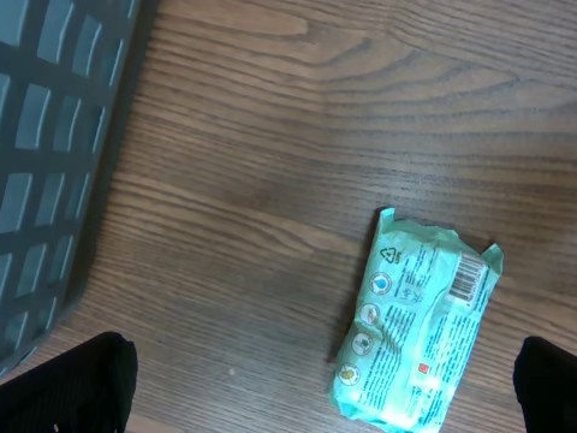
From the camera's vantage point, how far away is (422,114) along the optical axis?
23.5 cm

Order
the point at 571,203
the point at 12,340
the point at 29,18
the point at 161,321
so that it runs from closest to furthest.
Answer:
the point at 29,18, the point at 12,340, the point at 571,203, the point at 161,321

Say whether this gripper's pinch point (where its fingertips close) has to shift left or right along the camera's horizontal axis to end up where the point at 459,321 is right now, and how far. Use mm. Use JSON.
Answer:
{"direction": "right", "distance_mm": 93}

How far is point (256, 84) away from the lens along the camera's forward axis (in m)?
0.249

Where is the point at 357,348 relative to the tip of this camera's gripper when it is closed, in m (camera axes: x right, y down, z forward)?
(0.033, 0.042, 0.126)

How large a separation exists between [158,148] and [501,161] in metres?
0.219

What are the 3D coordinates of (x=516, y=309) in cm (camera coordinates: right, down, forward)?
(14.5, 5.9, 23.6)

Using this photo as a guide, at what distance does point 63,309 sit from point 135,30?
0.171m

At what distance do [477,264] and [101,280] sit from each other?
0.800ft

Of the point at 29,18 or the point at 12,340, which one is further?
the point at 12,340

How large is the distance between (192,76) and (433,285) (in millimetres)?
197

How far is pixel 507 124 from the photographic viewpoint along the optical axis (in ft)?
0.748

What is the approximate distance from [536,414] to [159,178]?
9.41 inches

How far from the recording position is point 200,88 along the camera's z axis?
10.03 inches

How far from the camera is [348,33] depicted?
9.39 inches

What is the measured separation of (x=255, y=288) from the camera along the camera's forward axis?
26.0 centimetres

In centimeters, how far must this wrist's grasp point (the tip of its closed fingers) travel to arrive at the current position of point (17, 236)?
15.2

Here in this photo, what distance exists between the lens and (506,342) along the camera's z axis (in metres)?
0.238

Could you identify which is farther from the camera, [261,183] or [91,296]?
[91,296]

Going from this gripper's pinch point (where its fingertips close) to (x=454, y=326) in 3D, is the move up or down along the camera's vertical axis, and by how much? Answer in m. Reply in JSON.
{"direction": "down", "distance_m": 0.030}

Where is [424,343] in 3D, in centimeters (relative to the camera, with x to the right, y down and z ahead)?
(8.0, 7.4, 22.2)

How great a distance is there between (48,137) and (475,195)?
22.9 centimetres

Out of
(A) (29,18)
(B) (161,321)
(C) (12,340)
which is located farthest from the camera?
(B) (161,321)

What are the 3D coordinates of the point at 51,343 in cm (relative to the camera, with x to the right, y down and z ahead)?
(-16.5, 8.9, 28.5)

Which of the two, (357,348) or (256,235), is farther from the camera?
(256,235)

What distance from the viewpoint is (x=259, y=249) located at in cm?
25.7

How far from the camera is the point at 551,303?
23.2 cm
